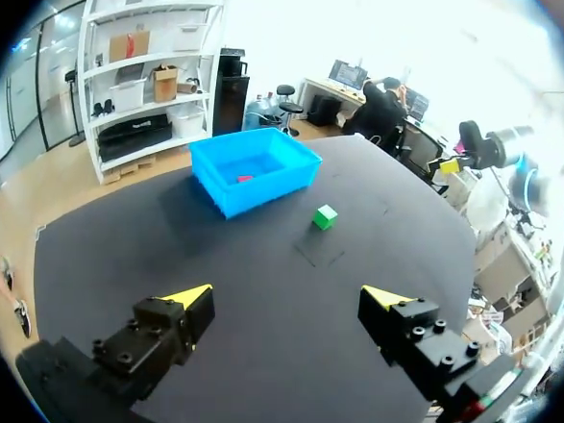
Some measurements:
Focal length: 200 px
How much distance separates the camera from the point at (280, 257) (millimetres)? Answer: 305 mm
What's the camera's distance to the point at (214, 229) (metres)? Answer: 0.317 m
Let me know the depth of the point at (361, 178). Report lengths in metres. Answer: 0.544 m
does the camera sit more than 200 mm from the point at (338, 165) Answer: Yes
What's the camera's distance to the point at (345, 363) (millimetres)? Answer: 199 mm
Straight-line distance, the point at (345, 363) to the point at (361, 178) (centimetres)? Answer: 47.7 cm
